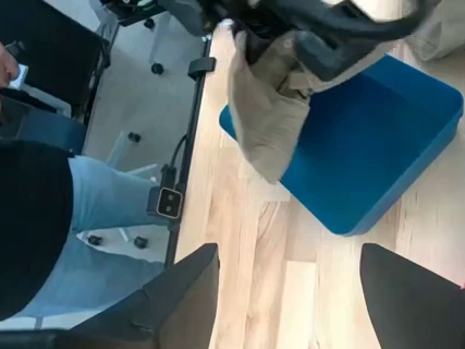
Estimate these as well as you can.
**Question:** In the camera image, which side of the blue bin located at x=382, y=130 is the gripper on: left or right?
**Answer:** left

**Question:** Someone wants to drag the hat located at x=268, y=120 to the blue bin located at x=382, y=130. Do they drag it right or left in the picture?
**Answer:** right

